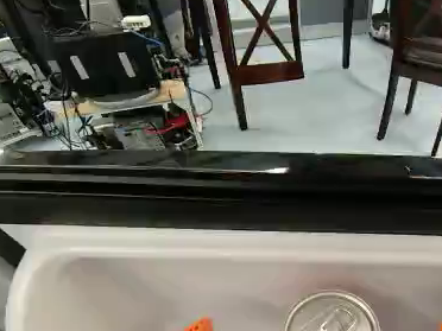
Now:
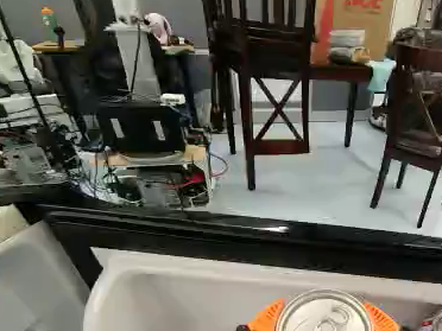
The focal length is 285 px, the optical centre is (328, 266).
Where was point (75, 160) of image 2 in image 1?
[46, 114]
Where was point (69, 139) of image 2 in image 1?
[36, 89]
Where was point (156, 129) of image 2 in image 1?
[123, 64]
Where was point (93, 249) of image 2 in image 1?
[2, 227]
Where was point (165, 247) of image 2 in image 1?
[103, 215]
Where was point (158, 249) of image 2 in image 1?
[94, 219]
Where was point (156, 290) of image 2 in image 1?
[112, 277]
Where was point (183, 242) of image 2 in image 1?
[128, 205]
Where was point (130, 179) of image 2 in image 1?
[107, 129]
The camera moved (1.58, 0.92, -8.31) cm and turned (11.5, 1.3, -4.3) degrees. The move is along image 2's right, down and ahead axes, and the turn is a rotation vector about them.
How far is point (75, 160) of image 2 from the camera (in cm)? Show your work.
In image 1: (46, 114)
Lens distortion: too large to triangulate
Estimated depth: about 183.0 cm
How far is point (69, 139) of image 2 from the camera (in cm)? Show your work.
In image 1: (36, 89)
Lens distortion: too large to triangulate
Estimated depth: about 176.4 cm
